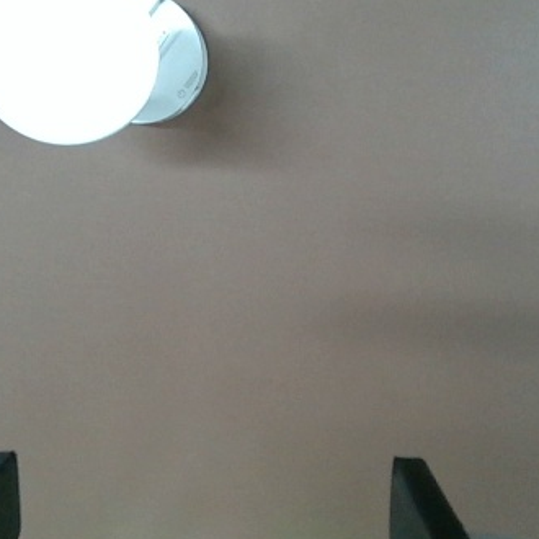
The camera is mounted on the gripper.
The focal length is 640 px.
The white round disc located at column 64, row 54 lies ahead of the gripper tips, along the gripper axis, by 24.3 centimetres.
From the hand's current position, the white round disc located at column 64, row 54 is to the left.
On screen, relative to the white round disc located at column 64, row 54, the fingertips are lower.
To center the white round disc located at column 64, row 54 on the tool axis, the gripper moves 10.2 centimetres left and 16.5 centimetres up.
